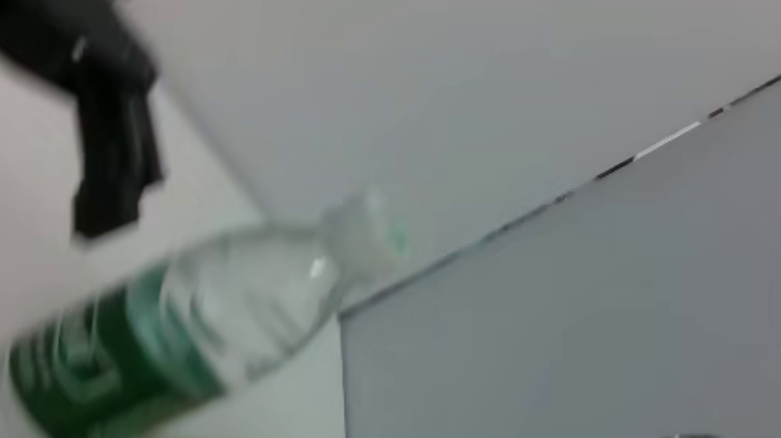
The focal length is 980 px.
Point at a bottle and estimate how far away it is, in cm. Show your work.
Position in the image: (207, 322)
Opposite edges: (148, 269), (219, 396)
Span in pixels = sqrt((219 - 148)**2 + (396 - 269)**2) = 145 px
Physical span ~ 5.6 cm
Depth = focal length * physical span / span in pixels = 980 * 5.6 / 145 = 37.8 cm
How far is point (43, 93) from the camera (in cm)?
59.3
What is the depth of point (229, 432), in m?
0.587
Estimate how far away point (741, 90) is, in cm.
84.9
